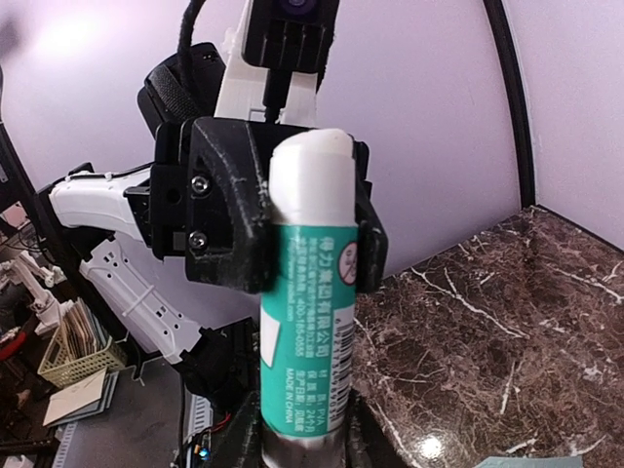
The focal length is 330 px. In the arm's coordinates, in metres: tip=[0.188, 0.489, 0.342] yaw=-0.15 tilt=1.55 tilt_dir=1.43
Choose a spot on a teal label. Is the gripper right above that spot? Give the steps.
Teal label: at (306, 319)
Where the gripper would land: (304, 404)
Gap right in the picture ≈ 0.014 m
Gap up in the picture ≈ -0.007 m (measured parallel to the ground, though from here the point appears above the landing spot)
Picture right, in the arm's axes = (cos(yaw), sin(yaw)) = (cos(-0.15), sin(-0.15)) = (0.989, -0.149)
Picture up, in the arm's axes = (-sin(yaw), cos(yaw)) = (0.149, 0.989)
Move = gap right × picture right + gap up × picture up = 0.014 × (0.989, -0.149) + (-0.007) × (0.149, 0.989) = (0.013, -0.009) m
Goal = tip + move = (0.188, 0.489) + (0.013, -0.009) = (0.201, 0.480) m
Length of the move = √(0.013² + (-0.009)²) = 0.016 m
Lined up (within 0.02 m)? 0.016 < 0.02, so yes
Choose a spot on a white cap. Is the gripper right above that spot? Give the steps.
White cap: at (313, 163)
Where the gripper would land: (304, 404)
Gap right in the picture ≈ 0.025 m
Gap up in the picture ≈ 0.007 m
Picture right, in the arm's axes = (cos(yaw), sin(yaw)) = (cos(-0.15), sin(-0.15)) = (0.989, -0.149)
Picture up, in the arm's axes = (-sin(yaw), cos(yaw)) = (0.149, 0.989)
Move = gap right × picture right + gap up × picture up = 0.025 × (0.989, -0.149) + 0.007 × (0.149, 0.989) = (0.026, 0.003) m
Goal = tip + move = (0.188, 0.489) + (0.026, 0.003) = (0.214, 0.492) m
Length of the move = √(0.026² + 0.003²) = 0.026 m
Lined up (within 0.02 m)? 0.026 ≥ 0.02, so no
